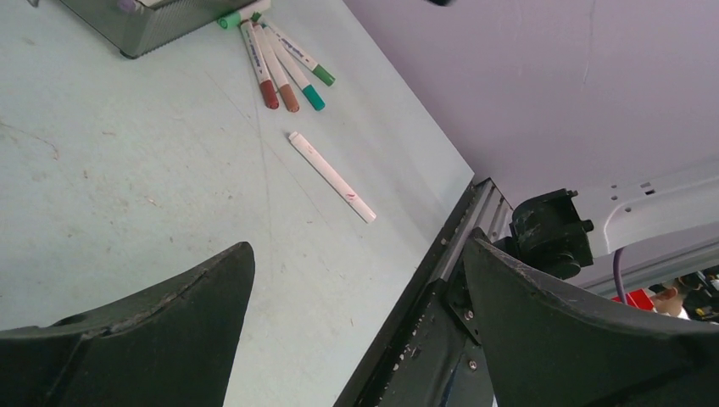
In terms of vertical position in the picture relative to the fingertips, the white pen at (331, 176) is further up.
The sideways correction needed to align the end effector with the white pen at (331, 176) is 1.1 in left.
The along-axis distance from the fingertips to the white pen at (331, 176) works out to 7.1 in.
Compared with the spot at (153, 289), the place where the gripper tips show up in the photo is higher.
